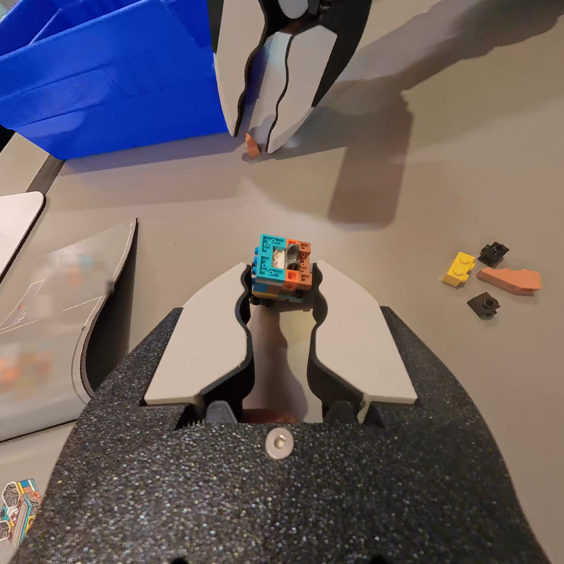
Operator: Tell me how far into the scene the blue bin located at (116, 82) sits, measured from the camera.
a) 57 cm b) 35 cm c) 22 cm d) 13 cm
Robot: c)
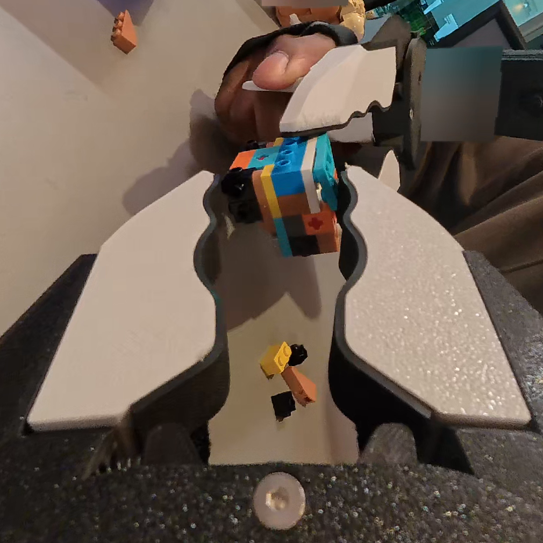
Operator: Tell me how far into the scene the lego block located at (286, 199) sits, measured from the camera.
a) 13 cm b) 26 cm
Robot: a)
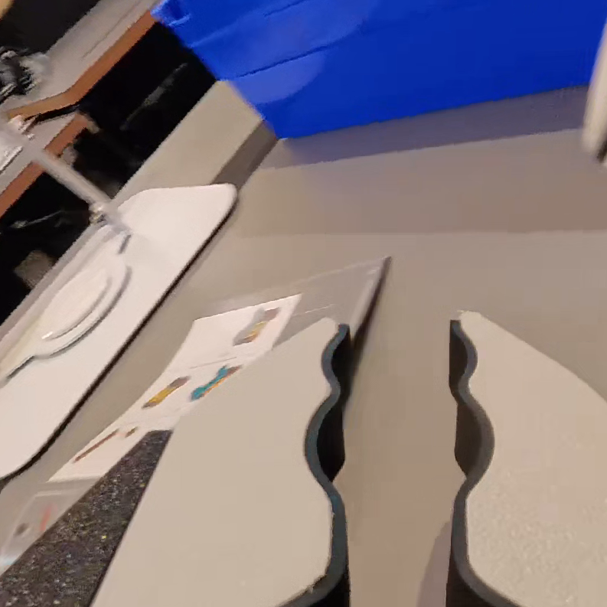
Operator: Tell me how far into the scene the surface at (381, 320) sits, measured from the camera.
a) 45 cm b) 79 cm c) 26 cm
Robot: c)
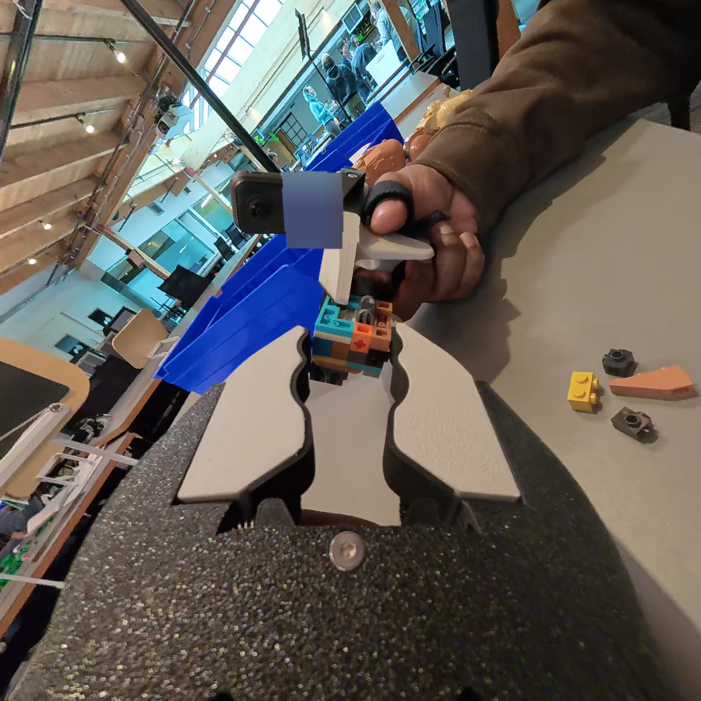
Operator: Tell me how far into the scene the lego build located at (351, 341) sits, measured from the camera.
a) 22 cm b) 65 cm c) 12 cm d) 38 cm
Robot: c)
